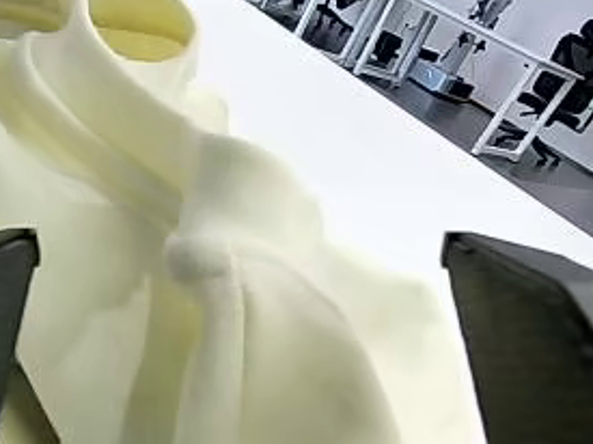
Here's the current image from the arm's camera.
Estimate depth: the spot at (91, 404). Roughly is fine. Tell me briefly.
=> 11 centimetres.
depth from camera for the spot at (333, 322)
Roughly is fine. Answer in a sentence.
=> Its depth is about 11 centimetres.
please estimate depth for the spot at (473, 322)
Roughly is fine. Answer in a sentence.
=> The spot at (473, 322) sits about 10 centimetres away.
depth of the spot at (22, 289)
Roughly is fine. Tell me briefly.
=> 9 centimetres, roughly.
